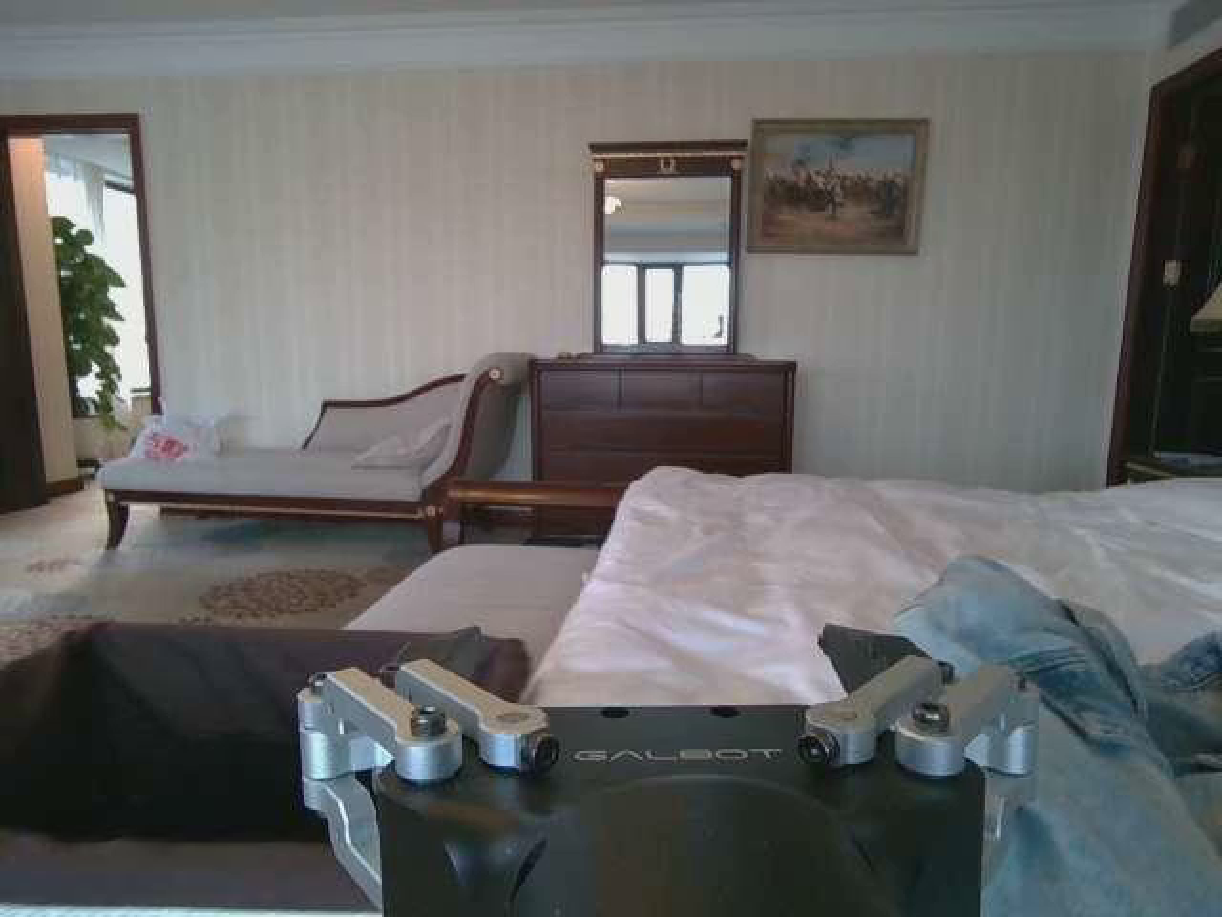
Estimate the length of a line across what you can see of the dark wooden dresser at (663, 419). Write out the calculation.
Actual size ≈ 113.2 cm
Edges: (533, 419), (791, 419)
Apparent size = 791 − 533 = 258 px
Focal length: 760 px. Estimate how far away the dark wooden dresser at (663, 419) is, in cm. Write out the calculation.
Distance = focal length × actual size / apparent size = 760 × 113.2 / 258 = 333.5 cm
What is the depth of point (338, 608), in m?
2.698
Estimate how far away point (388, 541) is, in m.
3.509
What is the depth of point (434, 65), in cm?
360.9
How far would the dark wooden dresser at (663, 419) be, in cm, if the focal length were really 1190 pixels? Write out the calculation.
Distance = focal length × actual size / apparent size = 1190 × 113.2 / 258 = 522.1 cm
